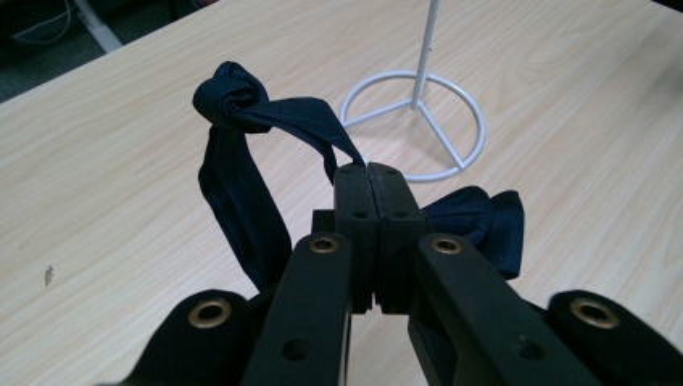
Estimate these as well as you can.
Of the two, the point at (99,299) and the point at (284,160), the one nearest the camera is the point at (99,299).
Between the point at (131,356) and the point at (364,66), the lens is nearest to the point at (131,356).
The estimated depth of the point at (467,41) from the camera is 402 mm.
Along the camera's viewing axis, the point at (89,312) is 247 mm out.
